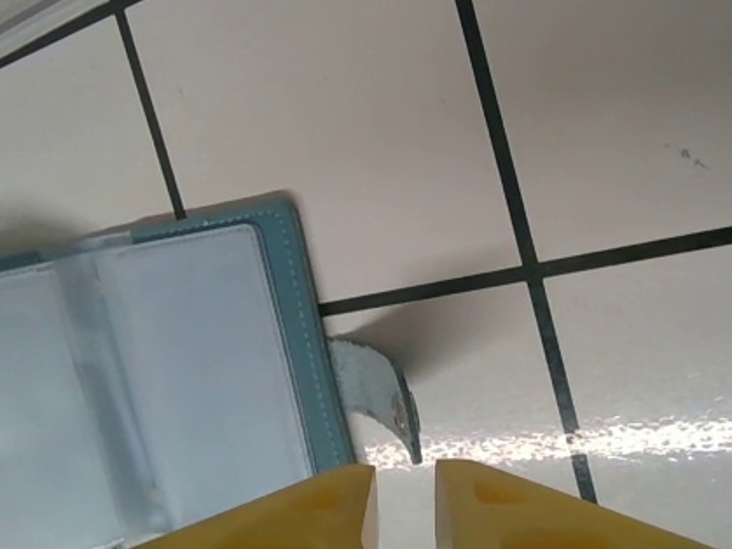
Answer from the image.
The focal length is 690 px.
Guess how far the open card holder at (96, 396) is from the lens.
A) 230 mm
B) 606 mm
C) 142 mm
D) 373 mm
A
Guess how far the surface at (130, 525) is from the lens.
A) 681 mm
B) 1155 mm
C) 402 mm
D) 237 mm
D
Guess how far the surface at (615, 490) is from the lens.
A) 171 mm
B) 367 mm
A
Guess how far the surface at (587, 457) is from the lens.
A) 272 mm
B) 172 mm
B
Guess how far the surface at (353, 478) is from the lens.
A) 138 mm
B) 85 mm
B
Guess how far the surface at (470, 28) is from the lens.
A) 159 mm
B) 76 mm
A
